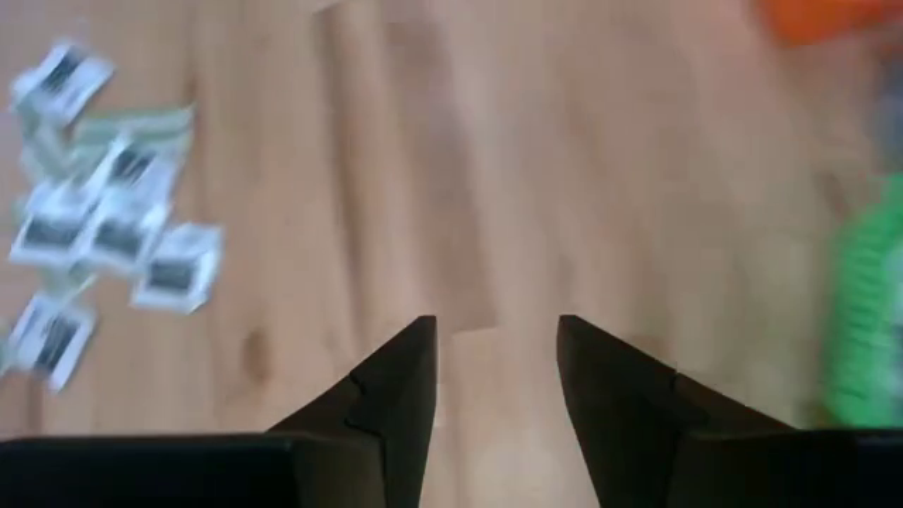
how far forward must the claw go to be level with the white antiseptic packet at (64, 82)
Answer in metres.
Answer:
I'd say 0.260 m.
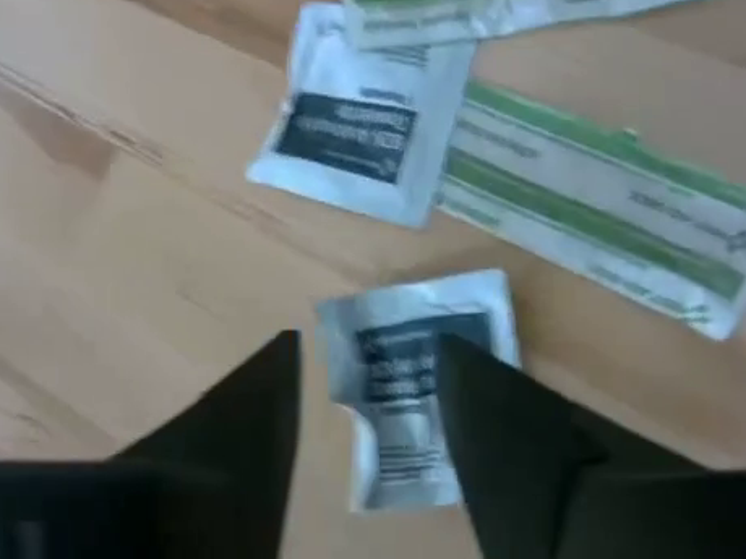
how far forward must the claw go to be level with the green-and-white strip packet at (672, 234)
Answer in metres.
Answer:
I'd say 0.020 m.
